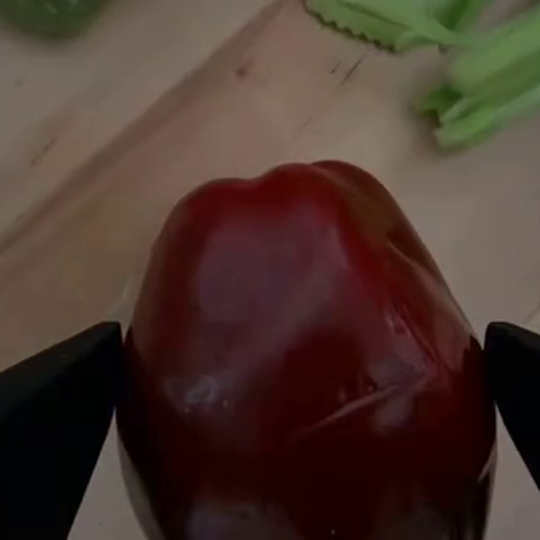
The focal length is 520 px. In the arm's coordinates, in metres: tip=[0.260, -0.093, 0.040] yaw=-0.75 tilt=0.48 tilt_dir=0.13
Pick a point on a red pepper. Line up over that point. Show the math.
Red pepper: at (308, 410)
Going straight down, the gripper lands at: (311, 349)
Offset right in the image ≈ -0.013 m
Offset up in the image ≈ -0.005 m
Image right, in the arm's axes = (cos(yaw), sin(yaw)) = (cos(-0.75), sin(-0.75)) = (0.732, -0.682)
Image up, in the arm's axes = (-sin(yaw), cos(yaw)) = (0.682, 0.732)
Move = offset right * image right + offset up * image up = -0.013 * (0.732, -0.682) + (-0.005) * (0.682, 0.732) = (-0.013, 0.005) m
Target = tip + move = (0.260, -0.093) + (-0.013, 0.005) = (0.247, -0.088) m
Length of the move = sqrt((-0.013)^2 + 0.005^2) = 0.014 m
Lined up before moving (within 0.02 m)? 0.014 < 0.02, so yes
